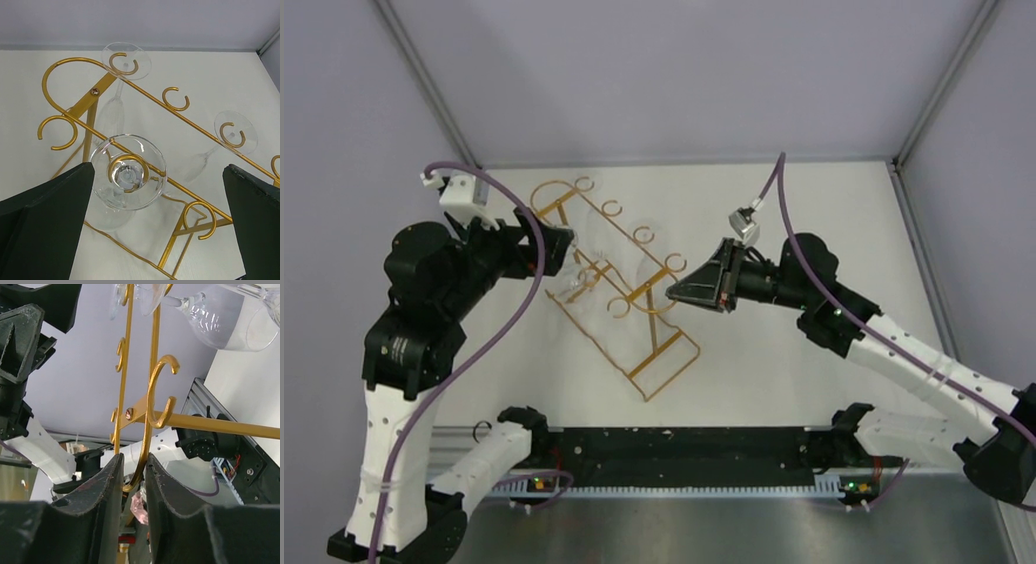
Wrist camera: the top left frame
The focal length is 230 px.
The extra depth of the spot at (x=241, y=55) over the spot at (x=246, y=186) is 786 millimeters.
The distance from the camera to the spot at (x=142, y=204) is 202 millimeters.
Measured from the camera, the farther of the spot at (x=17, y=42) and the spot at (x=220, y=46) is the spot at (x=220, y=46).
